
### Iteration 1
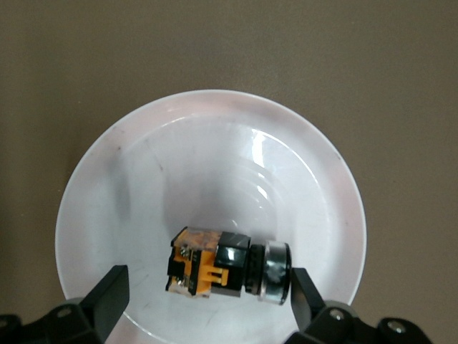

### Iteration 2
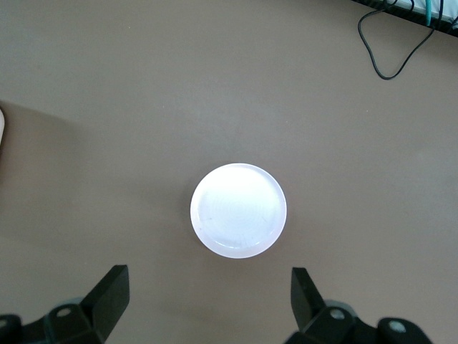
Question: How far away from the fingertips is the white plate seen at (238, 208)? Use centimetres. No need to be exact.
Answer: 38cm

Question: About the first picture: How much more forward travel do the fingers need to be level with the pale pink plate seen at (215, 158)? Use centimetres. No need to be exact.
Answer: 2cm

